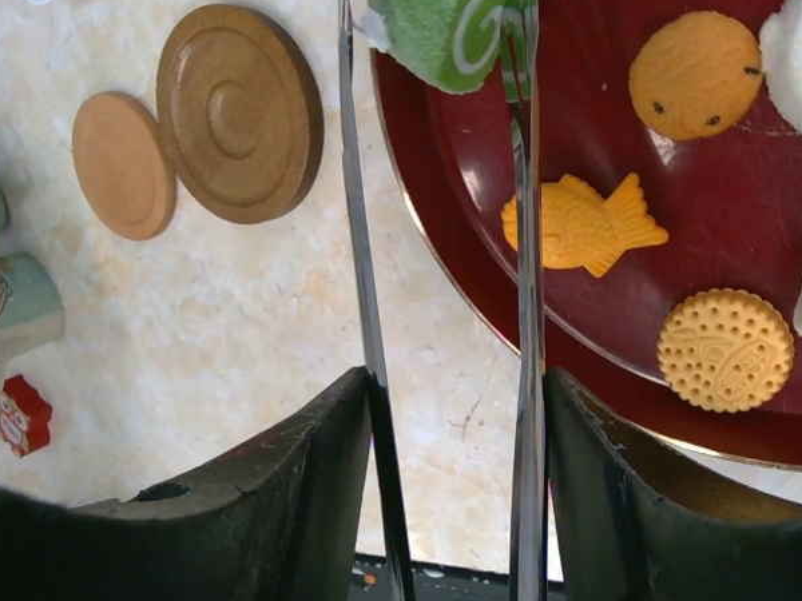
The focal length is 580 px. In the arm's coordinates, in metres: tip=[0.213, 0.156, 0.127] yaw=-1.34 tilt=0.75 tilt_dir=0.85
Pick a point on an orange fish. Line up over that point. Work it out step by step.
Orange fish: at (582, 225)
Where the gripper would land: (587, 284)
Offset right in the picture ~ 0.001 m
Offset up in the picture ~ 0.026 m
Picture right, in the arm's axes = (cos(yaw), sin(yaw)) = (cos(-1.34), sin(-1.34)) = (0.229, -0.973)
Picture up, in the arm's axes = (-sin(yaw), cos(yaw)) = (0.973, 0.229)
Move = offset right * picture right + offset up * picture up = 0.001 * (0.229, -0.973) + 0.026 * (0.973, 0.229) = (0.026, 0.005) m
Goal = tip + move = (0.213, 0.156) + (0.026, 0.005) = (0.239, 0.161) m
Length of the move = sqrt(0.026**2 + 0.005**2) = 0.026 m
Lined up before moving (within 0.02 m)? 0.026 >= 0.02, so no
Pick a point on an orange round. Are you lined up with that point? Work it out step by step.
Orange round: at (695, 74)
Where the gripper would land: (587, 284)
Offset right in the picture ~ 0.035 m
Offset up in the picture ~ 0.081 m
Picture right, in the arm's axes = (cos(yaw), sin(yaw)) = (cos(-1.34), sin(-1.34)) = (0.229, -0.973)
Picture up, in the arm's axes = (-sin(yaw), cos(yaw)) = (0.973, 0.229)
Move = offset right * picture right + offset up * picture up = 0.035 * (0.229, -0.973) + 0.081 * (0.973, 0.229) = (0.087, -0.016) m
Goal = tip + move = (0.213, 0.156) + (0.087, -0.016) = (0.300, 0.140) m
Length of the move = sqrt(0.087**2 + (-0.016)**2) = 0.088 m
Lined up (within 0.02 m)? 0.088 >= 0.02, so no
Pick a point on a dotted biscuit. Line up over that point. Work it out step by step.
Dotted biscuit: at (725, 350)
Where the gripper would land: (587, 284)
Offset right in the picture ~ 0.057 m
Offset up in the picture ~ -0.016 m
Picture right, in the arm's axes = (cos(yaw), sin(yaw)) = (cos(-1.34), sin(-1.34)) = (0.229, -0.973)
Picture up, in the arm's axes = (-sin(yaw), cos(yaw)) = (0.973, 0.229)
Move = offset right * picture right + offset up * picture up = 0.057 * (0.229, -0.973) + (-0.016) * (0.973, 0.229) = (-0.003, -0.059) m
Goal = tip + move = (0.213, 0.156) + (-0.003, -0.059) = (0.210, 0.097) m
Length of the move = sqrt((-0.003)**2 + (-0.059)**2) = 0.059 m
Lined up before moving (within 0.02 m)? 0.059 >= 0.02, so no
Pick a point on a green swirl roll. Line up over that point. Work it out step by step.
Green swirl roll: at (448, 20)
Where the gripper would land: (587, 284)
Offset right in the picture ~ -0.021 m
Offset up in the picture ~ 0.090 m
Picture right, in the arm's axes = (cos(yaw), sin(yaw)) = (cos(-1.34), sin(-1.34)) = (0.229, -0.973)
Picture up, in the arm's axes = (-sin(yaw), cos(yaw)) = (0.973, 0.229)
Move = offset right * picture right + offset up * picture up = -0.021 * (0.229, -0.973) + 0.090 * (0.973, 0.229) = (0.083, 0.041) m
Goal = tip + move = (0.213, 0.156) + (0.083, 0.041) = (0.296, 0.197) m
Length of the move = sqrt(0.083**2 + 0.041**2) = 0.093 m
Lined up before moving (within 0.02 m)? 0.093 >= 0.02, so no
